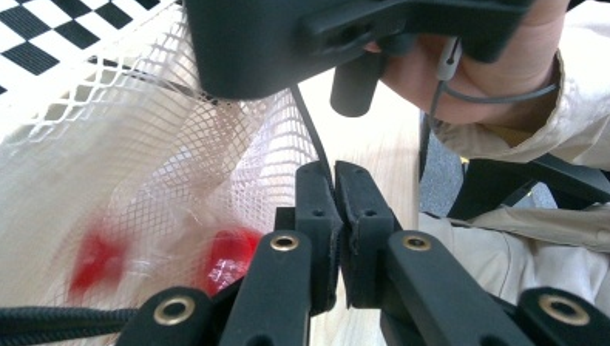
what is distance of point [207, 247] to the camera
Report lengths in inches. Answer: 10.7
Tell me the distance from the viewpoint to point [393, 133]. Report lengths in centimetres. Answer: 46.0
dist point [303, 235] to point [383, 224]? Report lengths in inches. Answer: 0.8
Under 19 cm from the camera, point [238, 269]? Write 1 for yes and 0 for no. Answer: 0
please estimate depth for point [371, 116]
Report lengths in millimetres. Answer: 474
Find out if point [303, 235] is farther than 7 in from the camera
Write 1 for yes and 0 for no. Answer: 0
